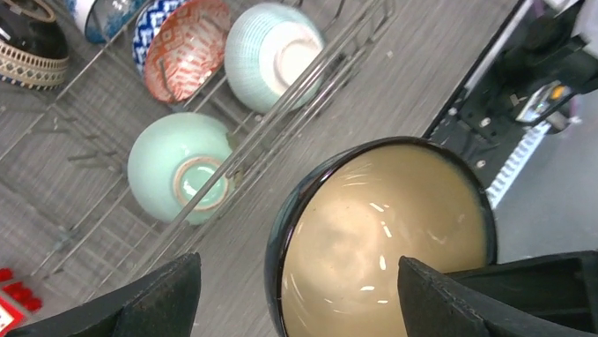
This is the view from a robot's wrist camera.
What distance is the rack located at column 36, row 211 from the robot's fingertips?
0.438 metres
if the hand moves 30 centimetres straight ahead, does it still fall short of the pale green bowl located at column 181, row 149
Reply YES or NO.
NO
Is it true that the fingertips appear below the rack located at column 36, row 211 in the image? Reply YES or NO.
YES
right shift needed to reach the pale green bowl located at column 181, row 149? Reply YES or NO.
NO
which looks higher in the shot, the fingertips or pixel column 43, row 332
the fingertips
